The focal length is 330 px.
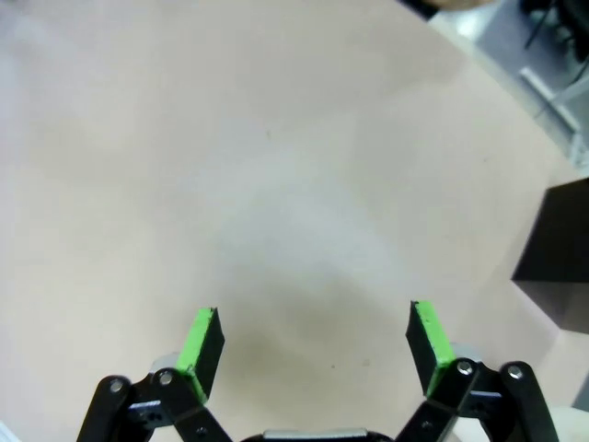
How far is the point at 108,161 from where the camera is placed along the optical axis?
24.1 centimetres

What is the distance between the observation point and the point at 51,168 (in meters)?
0.234

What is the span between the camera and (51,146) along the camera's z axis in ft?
0.772

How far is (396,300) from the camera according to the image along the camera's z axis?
25.8 cm

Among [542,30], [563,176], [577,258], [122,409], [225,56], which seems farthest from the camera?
[542,30]

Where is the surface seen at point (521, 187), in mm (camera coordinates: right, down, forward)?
(228, -41, 282)

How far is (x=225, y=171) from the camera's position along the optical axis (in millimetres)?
251

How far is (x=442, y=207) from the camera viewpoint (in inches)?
10.60

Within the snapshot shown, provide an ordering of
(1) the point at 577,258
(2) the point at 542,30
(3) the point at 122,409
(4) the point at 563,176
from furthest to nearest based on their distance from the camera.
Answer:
(2) the point at 542,30 → (4) the point at 563,176 → (1) the point at 577,258 → (3) the point at 122,409

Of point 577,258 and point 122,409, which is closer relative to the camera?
point 122,409

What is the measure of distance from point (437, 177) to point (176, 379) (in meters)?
0.258

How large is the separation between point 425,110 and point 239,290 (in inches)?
8.77

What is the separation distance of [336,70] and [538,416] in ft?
0.923

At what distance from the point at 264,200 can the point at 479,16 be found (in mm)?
1924

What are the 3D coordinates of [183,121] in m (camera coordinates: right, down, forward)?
(-0.090, -0.086, 0.251)

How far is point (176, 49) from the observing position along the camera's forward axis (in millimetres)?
255

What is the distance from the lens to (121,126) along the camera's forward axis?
0.802ft

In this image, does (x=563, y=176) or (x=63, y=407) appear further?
(x=563, y=176)

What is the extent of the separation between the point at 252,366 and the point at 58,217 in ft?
0.662

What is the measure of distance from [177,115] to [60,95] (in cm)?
12.7

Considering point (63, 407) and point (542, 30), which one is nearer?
point (63, 407)

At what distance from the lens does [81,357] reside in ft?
0.738

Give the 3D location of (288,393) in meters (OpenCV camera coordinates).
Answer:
(-0.005, 0.130, 0.242)
